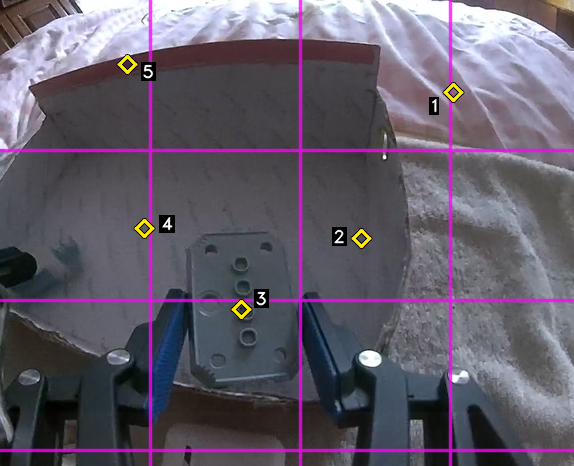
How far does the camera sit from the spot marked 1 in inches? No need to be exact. 10 inches.
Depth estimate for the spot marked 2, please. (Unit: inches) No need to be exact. 7 inches.
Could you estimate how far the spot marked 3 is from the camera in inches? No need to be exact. 4 inches.
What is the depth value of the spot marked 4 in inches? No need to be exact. 8 inches.
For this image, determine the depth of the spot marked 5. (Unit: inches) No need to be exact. 6 inches.
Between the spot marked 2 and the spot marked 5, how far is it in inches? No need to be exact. 7 inches.
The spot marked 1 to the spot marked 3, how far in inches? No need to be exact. 11 inches.
